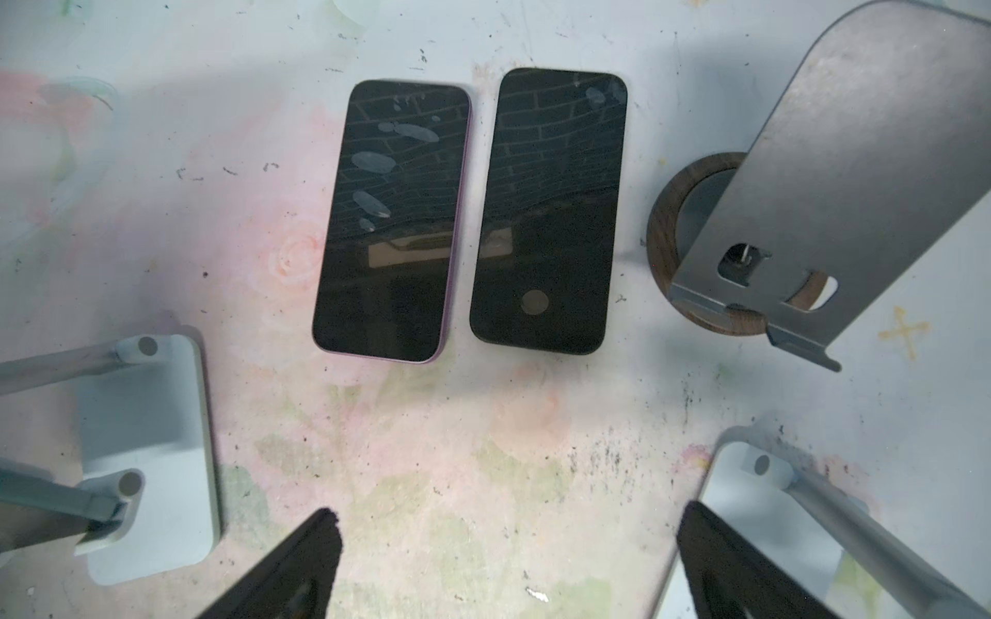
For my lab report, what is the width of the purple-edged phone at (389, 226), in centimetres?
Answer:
Just about 7.1 centimeters.
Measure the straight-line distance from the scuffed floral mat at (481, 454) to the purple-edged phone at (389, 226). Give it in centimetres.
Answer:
My estimate is 12.5 centimeters.
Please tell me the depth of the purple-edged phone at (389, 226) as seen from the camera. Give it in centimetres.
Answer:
The depth is 19.1 centimeters.
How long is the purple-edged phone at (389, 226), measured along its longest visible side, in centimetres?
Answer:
around 14.8 centimeters
